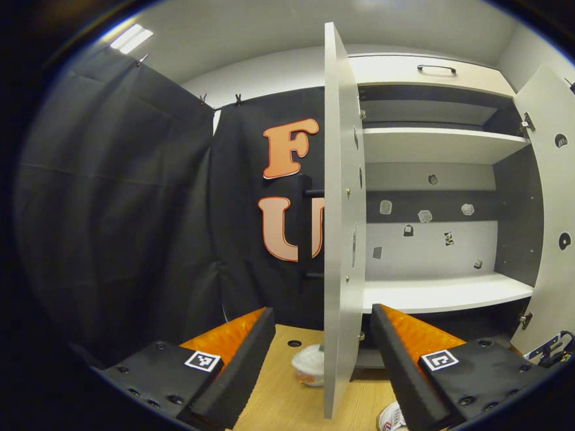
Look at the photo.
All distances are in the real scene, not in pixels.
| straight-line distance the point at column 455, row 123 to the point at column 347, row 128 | 28 in |
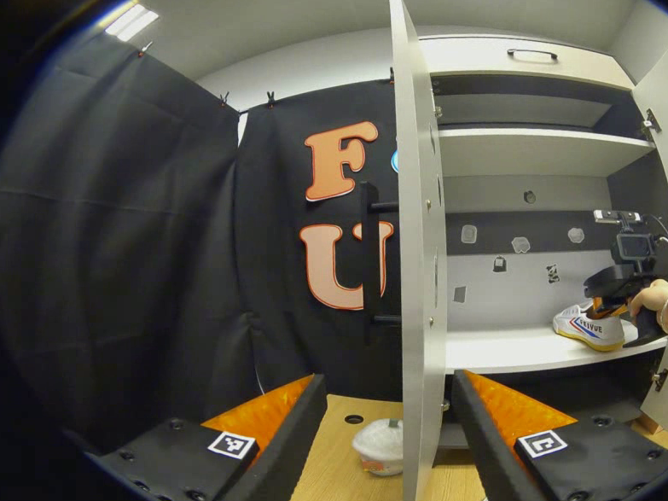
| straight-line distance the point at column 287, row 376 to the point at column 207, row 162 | 42 in |
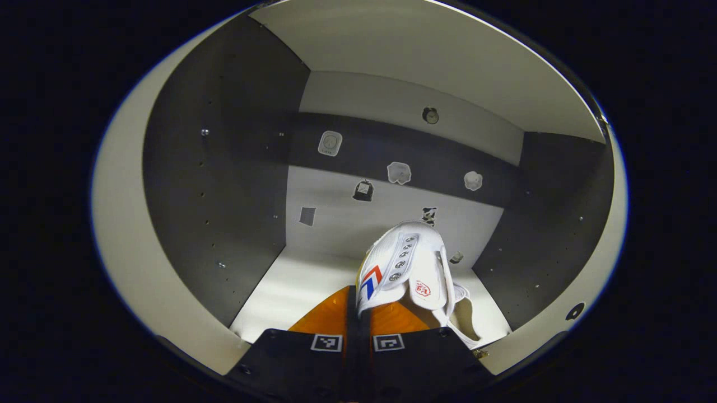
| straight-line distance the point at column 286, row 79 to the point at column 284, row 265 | 12 in |
